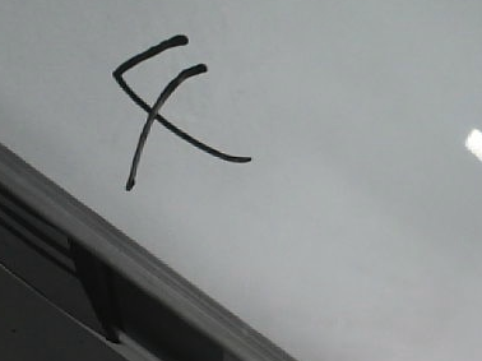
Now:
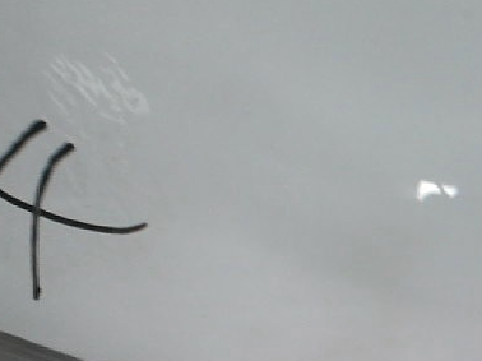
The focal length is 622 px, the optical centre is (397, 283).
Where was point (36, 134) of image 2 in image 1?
[175, 47]
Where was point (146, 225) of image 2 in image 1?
[250, 159]
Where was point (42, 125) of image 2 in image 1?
[184, 41]
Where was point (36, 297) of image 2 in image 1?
[128, 188]
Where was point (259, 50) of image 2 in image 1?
[405, 41]
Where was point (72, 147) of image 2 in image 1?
[204, 69]
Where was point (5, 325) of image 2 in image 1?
[95, 204]
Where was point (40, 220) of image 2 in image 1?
[153, 122]
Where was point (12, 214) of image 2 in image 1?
[130, 110]
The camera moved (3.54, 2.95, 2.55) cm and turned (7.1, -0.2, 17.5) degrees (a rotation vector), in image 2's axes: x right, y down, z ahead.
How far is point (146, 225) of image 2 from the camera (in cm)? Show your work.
Same point in image 1: (250, 159)
Lens distortion: small
With the camera's turn undone = (250, 159) rotated by (-7.1, 0.2, -17.5) degrees = (236, 285)
Disparity in x = 236 - 146 = 90 px
Pixels from centre = 236 - 397 = -161 px
Depth = (focal length * move right - pixels from centre * move ahead) / disparity = (622 * 3.54 - (-161) * 2.55) / 90 = (2201.88 - (-410.55)) / 90 = 2612.43 / 90 = 29.0 cm
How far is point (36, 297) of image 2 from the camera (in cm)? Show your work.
Same point in image 1: (128, 188)
Lens distortion: small
With the camera's turn undone = (128, 188) rotated by (-7.1, 0.2, -17.5) degrees = (127, 349)
Disparity in x = 127 - 36 = 91 px
Pixels from centre = 127 - 397 = -270 px
Depth = (focal length * move right - pixels from centre * move ahead) / disparity = (622 * 3.54 - (-270) * 2.55) / 91 = (2201.88 - (-688.5)) / 91 = 2890.38 / 91 = 31.8 cm
